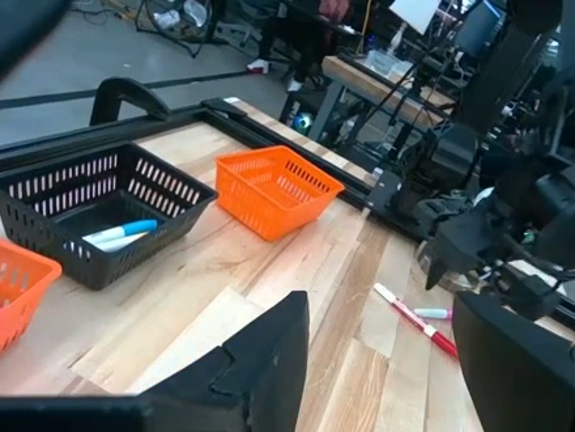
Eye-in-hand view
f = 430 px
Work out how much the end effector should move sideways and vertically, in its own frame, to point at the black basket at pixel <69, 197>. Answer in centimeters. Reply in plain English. The alignment correction needed for the black basket at pixel <69, 197> in the gripper's own frame is 26.1 centimeters to the left and 3.8 centimeters down.
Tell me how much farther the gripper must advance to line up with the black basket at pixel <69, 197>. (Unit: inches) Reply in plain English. To be level with the black basket at pixel <69, 197>, the gripper must still advance 10.7 inches.
